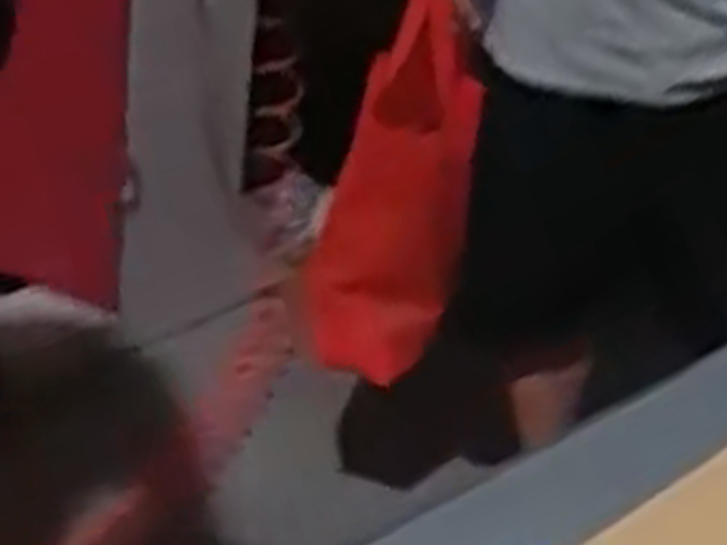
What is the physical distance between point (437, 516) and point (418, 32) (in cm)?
77.0

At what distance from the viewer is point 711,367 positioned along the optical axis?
39.77 inches

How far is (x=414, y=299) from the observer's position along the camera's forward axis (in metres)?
1.668

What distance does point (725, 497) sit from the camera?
67.7 cm

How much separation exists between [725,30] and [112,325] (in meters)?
0.814

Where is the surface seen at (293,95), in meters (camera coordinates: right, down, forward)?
(-0.081, -0.205, 1.950)

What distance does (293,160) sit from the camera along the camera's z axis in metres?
2.016

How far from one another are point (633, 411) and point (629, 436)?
0.015m

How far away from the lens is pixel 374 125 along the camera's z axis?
5.188 ft

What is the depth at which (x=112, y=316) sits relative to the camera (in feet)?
6.493

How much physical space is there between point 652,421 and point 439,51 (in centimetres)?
66.4

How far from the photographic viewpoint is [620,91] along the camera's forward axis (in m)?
1.558

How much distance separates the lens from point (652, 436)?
38.75 inches

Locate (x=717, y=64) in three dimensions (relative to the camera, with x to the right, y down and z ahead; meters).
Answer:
(0.326, -0.193, 1.568)

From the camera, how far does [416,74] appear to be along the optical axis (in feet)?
5.146

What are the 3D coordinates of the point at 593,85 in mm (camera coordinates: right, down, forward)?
(214, -175, 1583)
